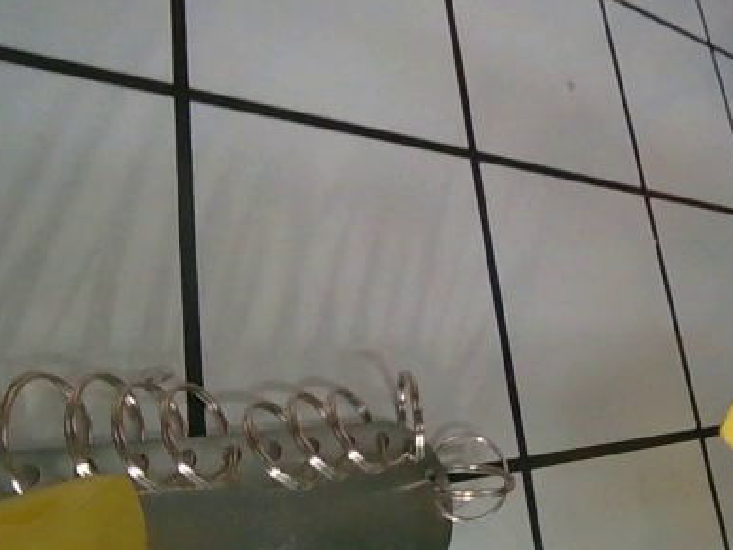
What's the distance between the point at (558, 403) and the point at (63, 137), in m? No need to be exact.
0.16 meters.
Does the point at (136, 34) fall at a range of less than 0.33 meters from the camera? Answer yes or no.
Yes.
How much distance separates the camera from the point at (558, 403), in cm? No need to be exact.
24 centimeters.
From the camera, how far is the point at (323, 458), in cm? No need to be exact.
18 centimeters.
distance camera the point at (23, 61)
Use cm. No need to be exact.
17 centimeters.
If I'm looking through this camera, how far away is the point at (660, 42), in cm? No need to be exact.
35 centimeters.
